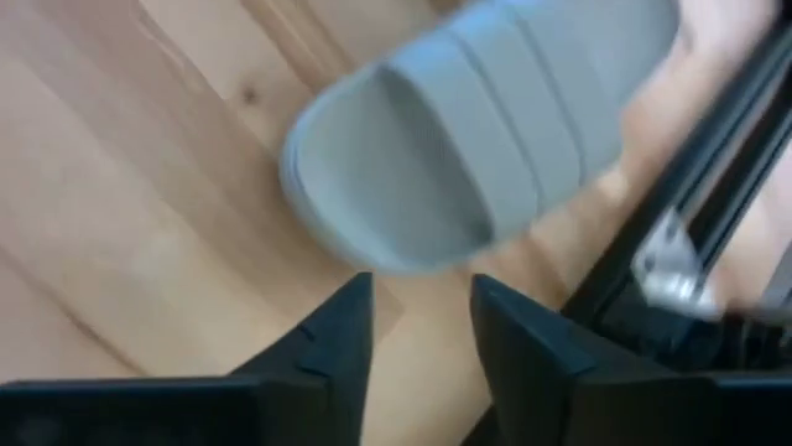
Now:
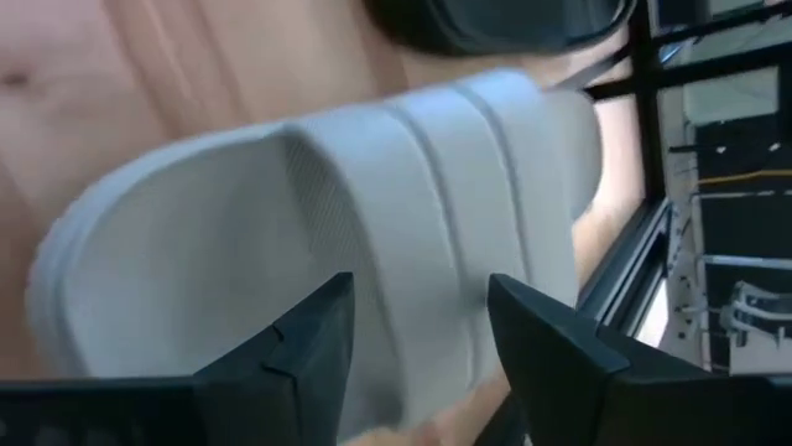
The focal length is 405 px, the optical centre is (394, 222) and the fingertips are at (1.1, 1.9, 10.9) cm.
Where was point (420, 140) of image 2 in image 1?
[468, 55]
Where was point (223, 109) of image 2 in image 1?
[338, 65]
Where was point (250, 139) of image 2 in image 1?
[361, 79]
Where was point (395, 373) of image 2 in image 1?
[483, 214]
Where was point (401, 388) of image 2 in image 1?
[490, 221]
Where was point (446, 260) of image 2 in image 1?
[508, 142]
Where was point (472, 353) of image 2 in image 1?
[537, 193]
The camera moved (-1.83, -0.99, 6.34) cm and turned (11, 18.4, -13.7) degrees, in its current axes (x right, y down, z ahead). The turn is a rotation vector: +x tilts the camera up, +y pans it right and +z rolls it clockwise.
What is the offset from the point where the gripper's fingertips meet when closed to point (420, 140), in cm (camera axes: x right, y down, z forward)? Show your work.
Same point in image 1: (468, 55)
Lens distortion: small
Corrected for the turn = (468, 55) rotated by (-11, -18.4, 13.7) degrees = (363, 148)
Shift in x = 363 − 420 = -57 px
Pixels from centre = 363 − 394 = -31 px
Depth = (focal length × move right − pixels from centre × move ahead) / shift = (405 × (-1.83) − (-31) × 6.34) / (-57) = (-741.15 − (-196.54)) / (-57) = -544.61 / (-57) = 9.6 cm
Right of the camera = (x − centre x) × depth / focal length = (420 − 394) × 9.6 / 405 = 0.6 cm
Down from the camera = (y − centre y) × depth / focal length = (140 − 222) × 9.6 / 405 = -1.9 cm
From the fingertips = (right, down, depth) − fingertips = (0.6, -1.9, 9.6) − (1.1, 1.9, 10.9) = (-0.5, -3.8, -1.3) cm
If I closed now, would that point be between the fingertips? no
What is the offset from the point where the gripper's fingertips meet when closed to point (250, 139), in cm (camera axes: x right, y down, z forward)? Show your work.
Same point in image 1: (361, 79)
Lens distortion: small
Corrected for the turn = (361, 79) rotated by (-11, -18.4, 13.7) degrees = (256, 136)
Shift in x = 256 − 250 = 6 px, too small to triangulate
Depth by eye ≈ 10.4 cm
Right of the camera = (x − centre x) × depth / focal length = (250 − 394) × 10.4 / 405 = -3.7 cm
Down from the camera = (y − centre y) × depth / focal length = (139 − 222) × 10.4 / 405 = -2.1 cm
From the fingertips = (right, down, depth) − fingertips = (-3.7, -2.1, 10.4) − (1.1, 1.9, 10.9) = (-4.8, -4.0, -0.5) cm
If I closed now, would that point be between the fingertips? no
